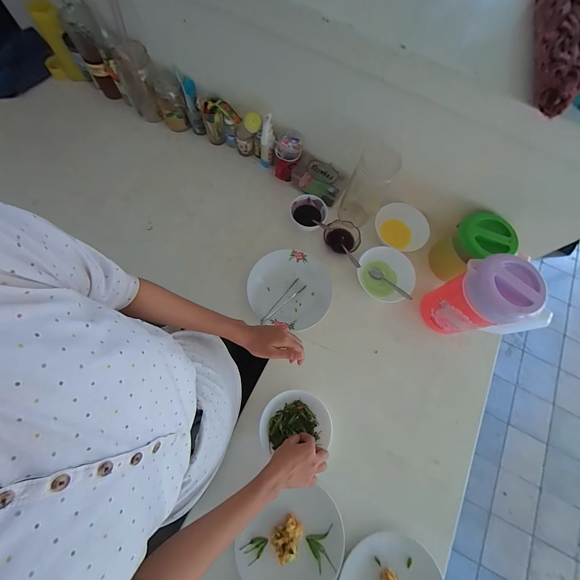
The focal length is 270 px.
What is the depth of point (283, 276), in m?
0.639
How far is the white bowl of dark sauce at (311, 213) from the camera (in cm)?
71.4
